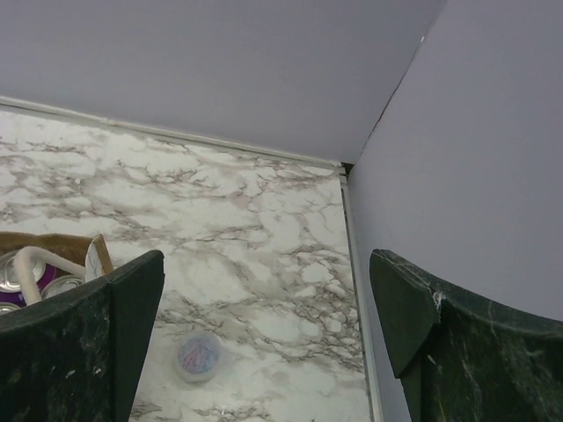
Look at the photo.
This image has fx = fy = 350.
Tool tip moves 50 millimetres along its heading. Still short of the purple beverage can at [44, 272] afterwards? (yes/no)
Yes
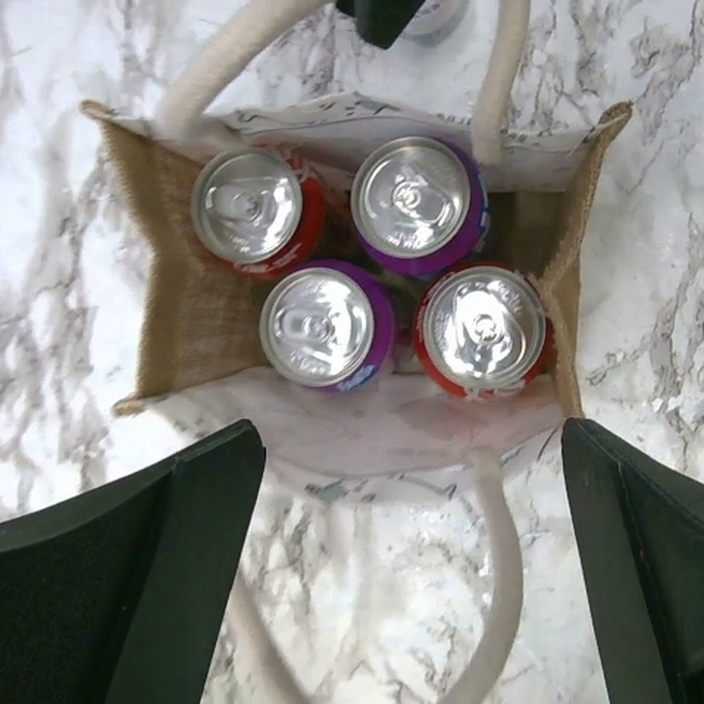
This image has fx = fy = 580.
Tool tip moves 48 millimetres along its heading. Still short of the Coke can at [481, 324] afterwards? (yes/no)
Yes
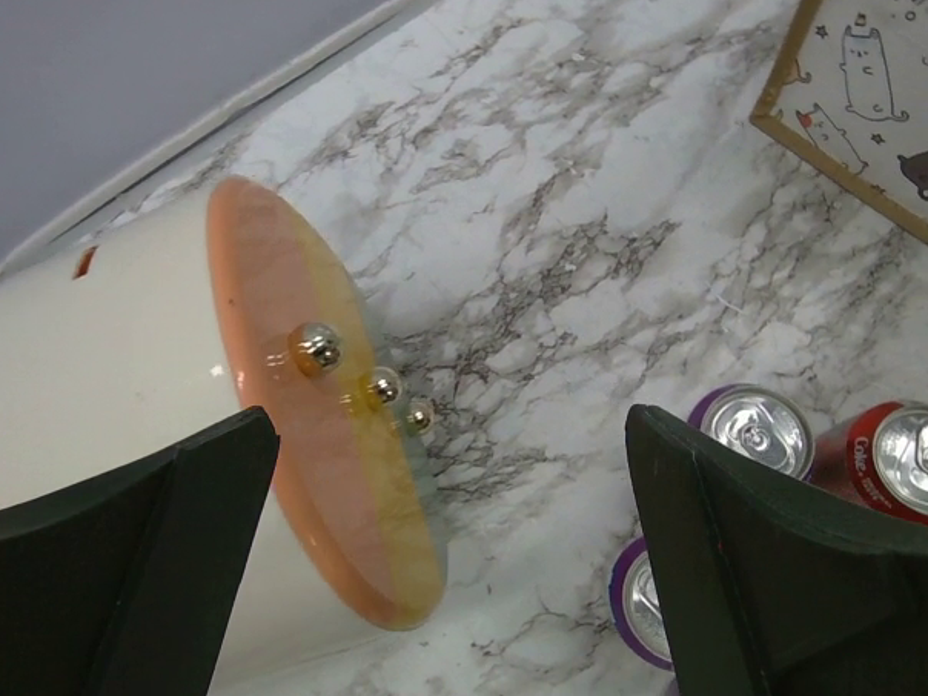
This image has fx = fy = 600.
Tool tip moves 77 millimetres along its heading. Still short of the red can at [891, 460] afterwards? (yes/no)
No
